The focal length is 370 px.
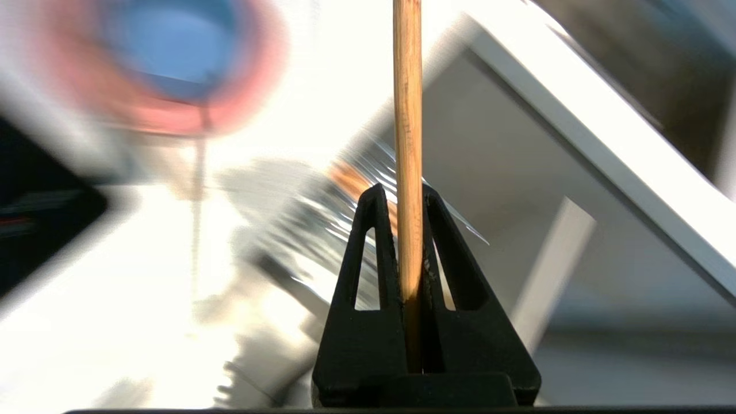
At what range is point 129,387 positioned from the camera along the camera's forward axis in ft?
0.943

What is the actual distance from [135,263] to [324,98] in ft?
0.800

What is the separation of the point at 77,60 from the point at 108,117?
0.058m

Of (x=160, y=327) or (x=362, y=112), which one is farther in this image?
(x=362, y=112)

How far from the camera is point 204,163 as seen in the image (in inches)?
13.94

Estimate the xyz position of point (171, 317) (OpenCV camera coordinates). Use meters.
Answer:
(-0.161, 0.088, 0.309)

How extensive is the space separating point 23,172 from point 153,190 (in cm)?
9.4

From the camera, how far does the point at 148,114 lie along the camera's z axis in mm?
338

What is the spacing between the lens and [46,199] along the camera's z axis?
304 mm

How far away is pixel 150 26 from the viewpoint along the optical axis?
351 millimetres

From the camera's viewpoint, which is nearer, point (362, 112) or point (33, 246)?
point (33, 246)

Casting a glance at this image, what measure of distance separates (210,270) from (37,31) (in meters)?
0.260

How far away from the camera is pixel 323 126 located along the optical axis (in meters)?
0.402

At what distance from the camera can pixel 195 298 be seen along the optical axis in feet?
1.047

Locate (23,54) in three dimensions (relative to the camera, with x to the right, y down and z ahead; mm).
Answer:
(-297, -136, 328)

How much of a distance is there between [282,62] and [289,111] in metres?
0.061

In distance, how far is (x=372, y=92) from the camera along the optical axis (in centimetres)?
43.4

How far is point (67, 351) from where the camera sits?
11.11 inches

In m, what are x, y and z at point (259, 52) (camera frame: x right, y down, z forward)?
(-0.109, -0.164, 0.384)

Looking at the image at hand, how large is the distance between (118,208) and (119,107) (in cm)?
9.3
